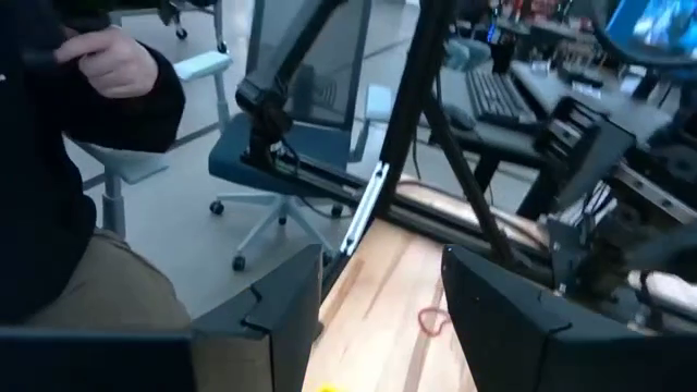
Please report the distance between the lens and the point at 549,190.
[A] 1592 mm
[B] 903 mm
B
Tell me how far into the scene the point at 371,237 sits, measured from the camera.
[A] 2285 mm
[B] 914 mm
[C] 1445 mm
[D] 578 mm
D
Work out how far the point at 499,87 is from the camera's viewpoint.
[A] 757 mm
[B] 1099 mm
B
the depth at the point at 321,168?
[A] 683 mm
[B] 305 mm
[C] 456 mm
A
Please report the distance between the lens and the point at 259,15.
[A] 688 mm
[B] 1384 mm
B
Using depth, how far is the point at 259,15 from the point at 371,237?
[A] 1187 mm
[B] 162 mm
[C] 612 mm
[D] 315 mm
A
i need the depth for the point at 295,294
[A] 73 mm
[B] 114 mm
A
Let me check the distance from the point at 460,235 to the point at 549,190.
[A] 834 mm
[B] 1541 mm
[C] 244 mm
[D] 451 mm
D
